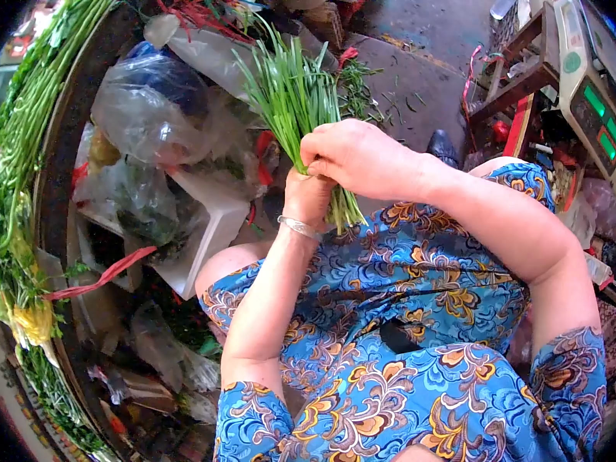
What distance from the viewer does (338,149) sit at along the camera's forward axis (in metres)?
0.202

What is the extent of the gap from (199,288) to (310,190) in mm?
238

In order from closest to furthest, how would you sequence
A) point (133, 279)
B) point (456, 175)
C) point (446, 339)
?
point (456, 175) < point (446, 339) < point (133, 279)

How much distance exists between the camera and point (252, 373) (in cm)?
25.9

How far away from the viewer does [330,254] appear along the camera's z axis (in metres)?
0.369

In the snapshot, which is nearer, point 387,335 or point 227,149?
point 387,335

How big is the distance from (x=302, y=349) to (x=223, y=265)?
18.8 centimetres

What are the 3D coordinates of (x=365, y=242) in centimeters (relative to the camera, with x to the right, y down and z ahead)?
(8.9, 1.8, 35.8)

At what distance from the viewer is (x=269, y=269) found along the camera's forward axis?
282 millimetres

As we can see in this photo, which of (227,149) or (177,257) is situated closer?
(227,149)

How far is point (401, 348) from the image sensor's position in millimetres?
292

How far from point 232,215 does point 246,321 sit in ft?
1.562

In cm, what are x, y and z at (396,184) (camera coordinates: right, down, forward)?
(7.9, -4.2, 19.8)

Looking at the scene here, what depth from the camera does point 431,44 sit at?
24.97 inches

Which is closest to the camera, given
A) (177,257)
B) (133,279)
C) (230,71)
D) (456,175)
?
(456,175)

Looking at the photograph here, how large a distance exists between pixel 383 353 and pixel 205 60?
2.043 ft

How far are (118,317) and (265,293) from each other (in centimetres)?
139.8

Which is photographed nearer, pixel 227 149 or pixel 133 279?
pixel 227 149

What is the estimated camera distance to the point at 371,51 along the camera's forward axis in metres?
0.586

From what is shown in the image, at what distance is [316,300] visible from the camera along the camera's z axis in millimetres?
384

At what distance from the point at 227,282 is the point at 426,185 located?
29.0cm

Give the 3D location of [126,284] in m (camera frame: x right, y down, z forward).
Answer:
(-0.950, 0.279, 0.946)

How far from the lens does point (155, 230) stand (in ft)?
2.033
